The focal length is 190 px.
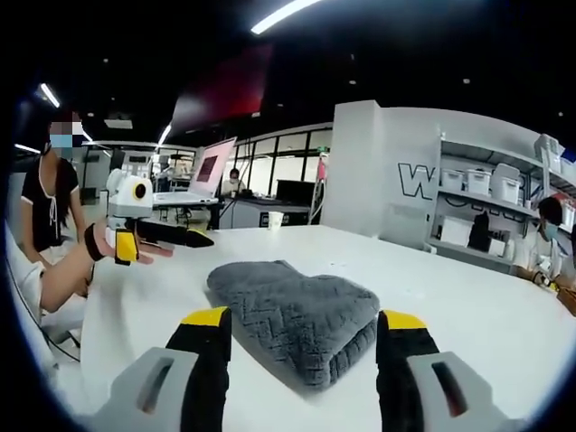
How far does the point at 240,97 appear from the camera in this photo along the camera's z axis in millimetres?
571

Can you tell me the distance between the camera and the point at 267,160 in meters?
4.908

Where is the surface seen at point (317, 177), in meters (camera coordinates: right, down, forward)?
(0.443, -0.579, 2.803)

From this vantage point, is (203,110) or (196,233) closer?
(196,233)

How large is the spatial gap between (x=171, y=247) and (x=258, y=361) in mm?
217

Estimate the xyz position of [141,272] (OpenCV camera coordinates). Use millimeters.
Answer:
(-316, 114, 306)

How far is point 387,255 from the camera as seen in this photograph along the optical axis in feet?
2.208

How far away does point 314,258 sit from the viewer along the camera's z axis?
567mm

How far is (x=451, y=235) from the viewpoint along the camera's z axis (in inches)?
59.18

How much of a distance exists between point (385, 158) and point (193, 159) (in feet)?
19.677

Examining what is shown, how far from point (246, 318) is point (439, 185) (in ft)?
7.602

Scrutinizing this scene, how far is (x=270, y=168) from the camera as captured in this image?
15.760ft

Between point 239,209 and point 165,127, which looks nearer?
point 239,209

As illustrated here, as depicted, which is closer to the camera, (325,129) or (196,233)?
(196,233)

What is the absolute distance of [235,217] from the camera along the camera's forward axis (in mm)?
2645

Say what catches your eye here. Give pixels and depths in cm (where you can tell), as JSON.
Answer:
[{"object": "towel", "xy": [297, 311], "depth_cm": 18.9}, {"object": "person", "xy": [53, 198]}]

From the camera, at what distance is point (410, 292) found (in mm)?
361

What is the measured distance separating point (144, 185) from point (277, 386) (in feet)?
1.033
